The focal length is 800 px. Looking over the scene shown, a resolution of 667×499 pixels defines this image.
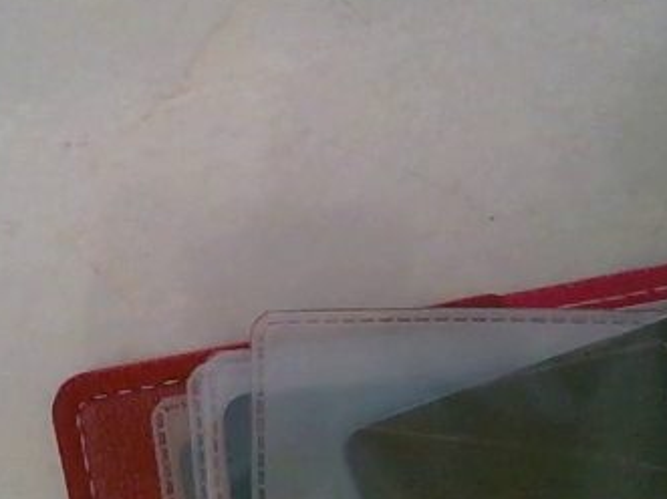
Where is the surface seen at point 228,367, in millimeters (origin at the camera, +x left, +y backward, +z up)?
(13, -96, -14)

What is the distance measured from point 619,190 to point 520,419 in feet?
0.105

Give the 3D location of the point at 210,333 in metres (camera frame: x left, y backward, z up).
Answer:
(0.016, -0.100, -0.011)

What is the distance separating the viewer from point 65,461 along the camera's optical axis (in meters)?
0.097

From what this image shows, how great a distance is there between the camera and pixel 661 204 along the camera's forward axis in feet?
0.342

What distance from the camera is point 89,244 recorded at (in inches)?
3.93

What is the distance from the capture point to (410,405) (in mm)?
96

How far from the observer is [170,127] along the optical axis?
101 mm

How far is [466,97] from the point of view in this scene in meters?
0.104

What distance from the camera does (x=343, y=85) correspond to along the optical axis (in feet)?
0.337

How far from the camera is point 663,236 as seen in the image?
0.342 ft

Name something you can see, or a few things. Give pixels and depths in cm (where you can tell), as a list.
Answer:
- red wallet (103,473): 9.7 cm
- clear sleeve (470,379)
- desk (27,67): 10.1 cm

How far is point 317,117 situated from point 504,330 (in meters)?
0.035
